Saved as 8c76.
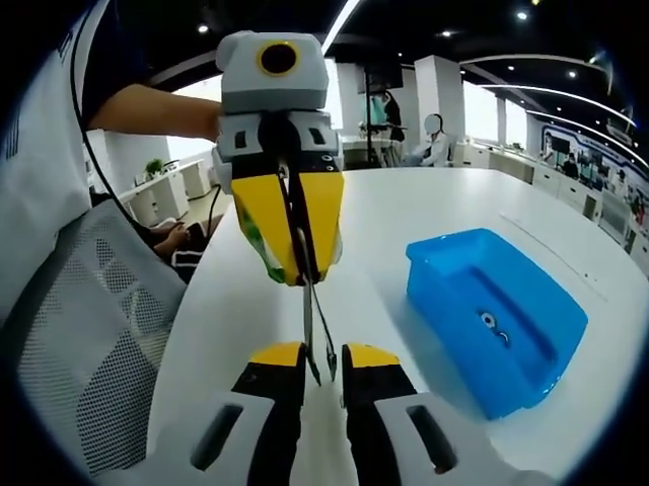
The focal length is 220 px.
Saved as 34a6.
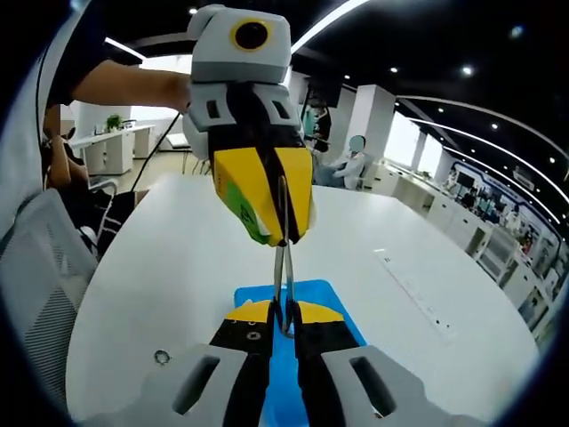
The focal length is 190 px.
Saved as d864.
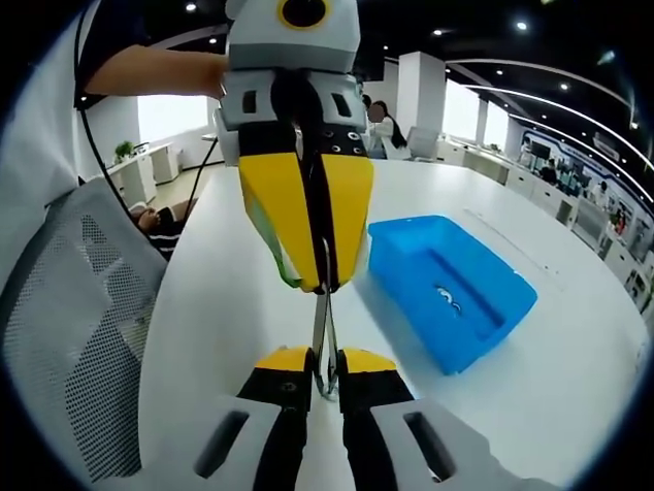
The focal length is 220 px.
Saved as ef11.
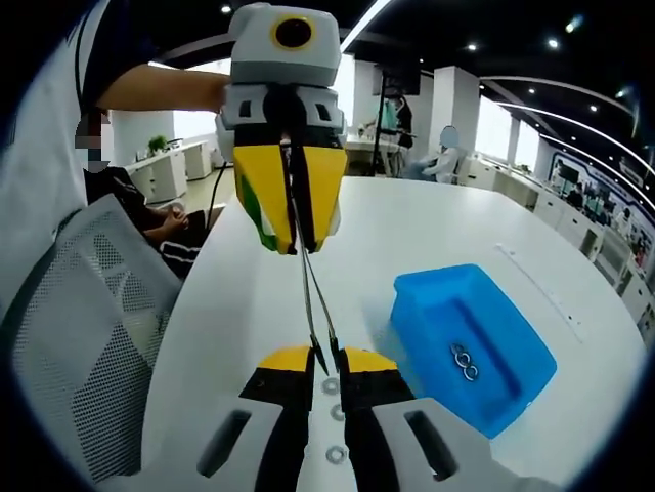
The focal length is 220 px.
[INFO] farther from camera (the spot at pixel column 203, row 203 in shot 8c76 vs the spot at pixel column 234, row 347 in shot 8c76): The spot at pixel column 203, row 203 in shot 8c76
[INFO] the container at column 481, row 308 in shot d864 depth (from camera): 19.0 cm
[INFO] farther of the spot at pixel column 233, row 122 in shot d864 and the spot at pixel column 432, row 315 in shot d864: The spot at pixel column 432, row 315 in shot d864
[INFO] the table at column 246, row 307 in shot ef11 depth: 22.2 cm
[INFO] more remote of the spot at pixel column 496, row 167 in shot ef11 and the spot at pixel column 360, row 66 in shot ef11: The spot at pixel column 360, row 66 in shot ef11
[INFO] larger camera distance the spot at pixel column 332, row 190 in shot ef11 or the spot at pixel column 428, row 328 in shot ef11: The spot at pixel column 428, row 328 in shot ef11
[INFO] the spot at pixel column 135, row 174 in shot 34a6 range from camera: 226.2 cm
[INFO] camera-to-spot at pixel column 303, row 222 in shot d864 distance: 7.3 cm
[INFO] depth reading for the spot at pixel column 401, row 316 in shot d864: 19.1 cm
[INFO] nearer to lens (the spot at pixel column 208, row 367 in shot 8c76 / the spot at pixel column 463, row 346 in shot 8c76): The spot at pixel column 463, row 346 in shot 8c76
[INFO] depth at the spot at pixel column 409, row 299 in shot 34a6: 29.0 cm
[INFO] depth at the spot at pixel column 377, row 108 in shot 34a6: 336.1 cm
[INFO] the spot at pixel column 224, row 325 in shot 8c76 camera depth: 18.1 cm
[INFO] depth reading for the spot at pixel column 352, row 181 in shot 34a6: 221.0 cm
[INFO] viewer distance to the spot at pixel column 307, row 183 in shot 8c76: 11.8 cm
